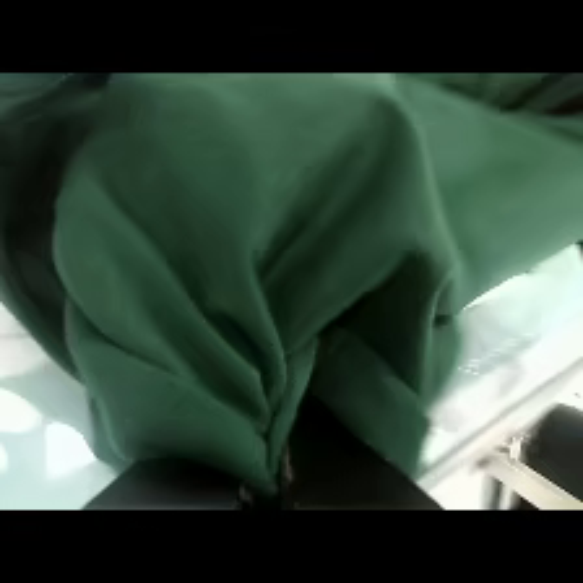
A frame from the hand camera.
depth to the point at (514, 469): 60.4cm
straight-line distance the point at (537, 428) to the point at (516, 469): 4.7cm
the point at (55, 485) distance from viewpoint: 24.3cm
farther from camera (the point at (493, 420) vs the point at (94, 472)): The point at (493, 420)
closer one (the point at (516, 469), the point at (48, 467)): The point at (48, 467)
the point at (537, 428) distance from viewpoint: 61.8cm
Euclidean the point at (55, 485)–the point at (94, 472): 1.7cm
